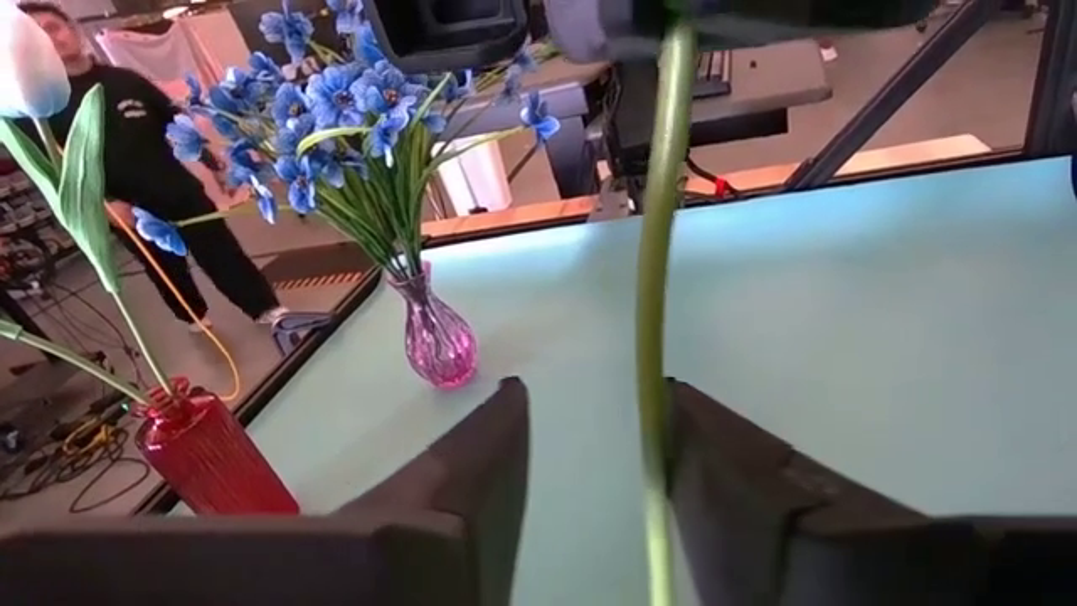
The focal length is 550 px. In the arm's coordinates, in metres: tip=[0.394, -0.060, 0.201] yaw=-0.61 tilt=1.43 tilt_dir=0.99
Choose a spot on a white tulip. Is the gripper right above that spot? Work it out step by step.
White tulip: pixel (36, 86)
Where the gripper would land: below the picture
Gap right in the picture ≈ -0.232 m
Gap up in the picture ≈ 0.183 m
Picture right, in the arm's axes = (cos(yaw), sin(yaw)) = (cos(-0.61), sin(-0.61)) = (0.820, -0.573)
Picture up, in the arm's axes = (-sin(yaw), cos(yaw)) = (0.573, 0.820)
Move = gap right × picture right + gap up × picture up = -0.232 × (0.820, -0.573) + 0.183 × (0.573, 0.820) = (-0.085, 0.283) m
New position = tip + move = (0.394, -0.060) + (-0.085, 0.283) = (0.309, 0.223) m
Length of the move = √((-0.085)² + 0.283²) = 0.295 m
Lined up (within 0.02 m)? 0.295 ≥ 0.02, so no
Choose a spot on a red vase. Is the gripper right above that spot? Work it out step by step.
Red vase: pixel (192, 440)
Where the gripper would land: below the picture
Gap right in the picture ≈ -0.258 m
Gap up in the picture ≈ 0.168 m
Picture right, in the arm's axes = (cos(yaw), sin(yaw)) = (cos(-0.61), sin(-0.61)) = (0.820, -0.573)
Picture up, in the arm's axes = (-sin(yaw), cos(yaw)) = (0.573, 0.820)
Move = gap right × picture right + gap up × picture up = -0.258 × (0.820, -0.573) + 0.168 × (0.573, 0.820) = (-0.115, 0.286) m
New position = tip + move = (0.394, -0.060) + (-0.115, 0.286) = (0.279, 0.226) m
Length of the move = √((-0.115)² + 0.286²) = 0.308 m
Lined up (within 0.02 m)? 0.308 ≥ 0.02, so no
